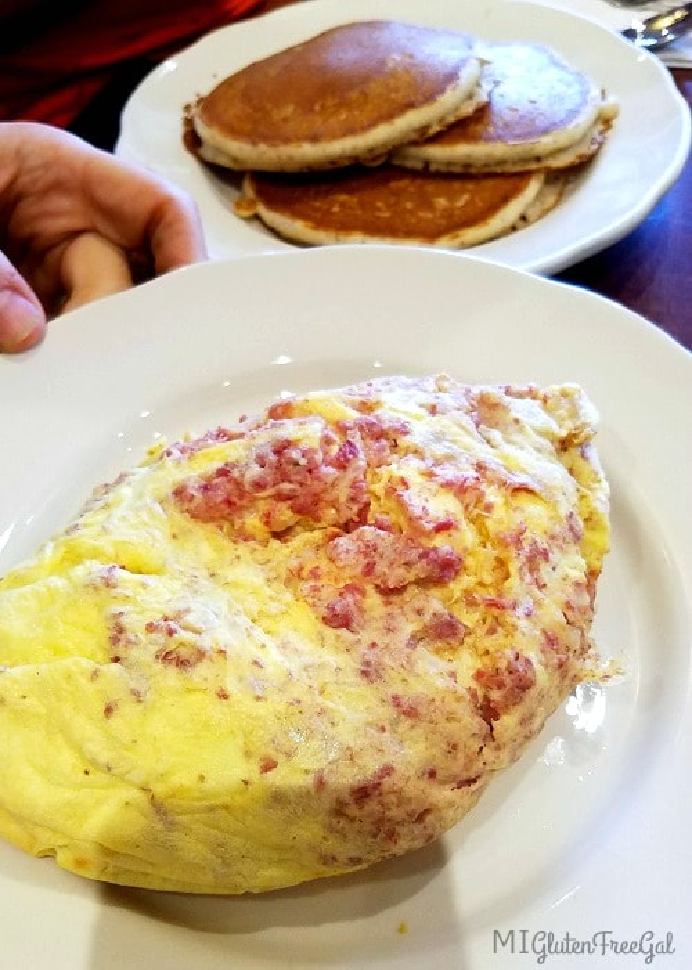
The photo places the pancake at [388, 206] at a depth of 19 inches.
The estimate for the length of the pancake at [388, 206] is 5 inches.
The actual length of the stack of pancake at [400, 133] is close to 7 inches.
